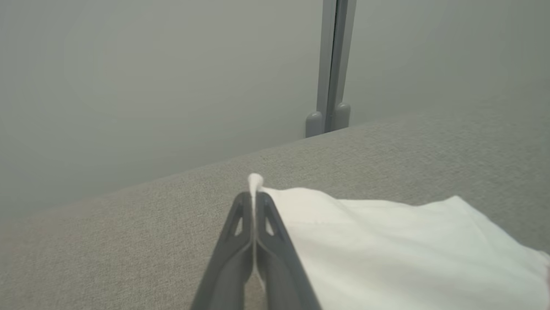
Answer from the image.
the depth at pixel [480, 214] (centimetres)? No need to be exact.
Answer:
19
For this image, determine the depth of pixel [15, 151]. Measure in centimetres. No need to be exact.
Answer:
41
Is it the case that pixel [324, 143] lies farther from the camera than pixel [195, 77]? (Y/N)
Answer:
N
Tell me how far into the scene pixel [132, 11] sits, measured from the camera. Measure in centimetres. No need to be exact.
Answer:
39
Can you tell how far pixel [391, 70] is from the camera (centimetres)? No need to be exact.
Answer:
64
